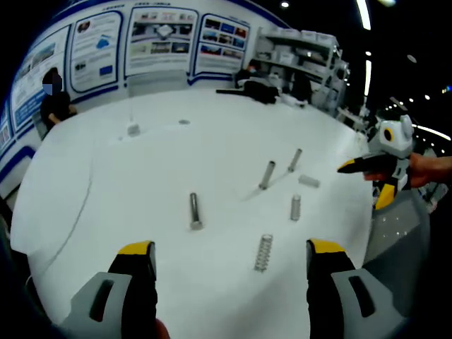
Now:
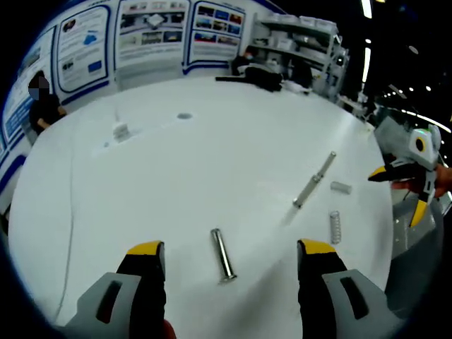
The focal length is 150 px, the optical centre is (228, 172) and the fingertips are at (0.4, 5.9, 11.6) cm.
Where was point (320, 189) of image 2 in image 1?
[287, 181]
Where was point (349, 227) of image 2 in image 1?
[315, 217]
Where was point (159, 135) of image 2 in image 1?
[163, 135]
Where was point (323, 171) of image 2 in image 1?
[293, 165]
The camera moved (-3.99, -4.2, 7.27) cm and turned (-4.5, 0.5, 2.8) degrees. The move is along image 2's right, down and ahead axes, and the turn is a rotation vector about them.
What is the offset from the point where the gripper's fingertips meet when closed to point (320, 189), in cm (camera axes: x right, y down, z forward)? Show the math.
In image 1: (287, 181)
Lens distortion: too large to triangulate
Depth: about 23.4 cm
Right of the camera: about 16.6 cm
Down from the camera: about 3.1 cm
Offset = (right, down, depth) - fingertips = (16.6, 3.1, 23.4) - (0.4, 5.9, 11.6) = (16.2, -2.8, 11.8) cm
Is that point where the fingertips would close? no
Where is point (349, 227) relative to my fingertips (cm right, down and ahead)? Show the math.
In image 1: (315, 217)
Lens distortion: too large to triangulate
Depth: about 17.9 cm
Right of the camera: about 20.4 cm
Down from the camera: about 9.2 cm
Offset = (right, down, depth) - fingertips = (20.4, 9.2, 17.9) - (0.4, 5.9, 11.6) = (20.0, 3.3, 6.3) cm
Is that point where the fingertips would close? no
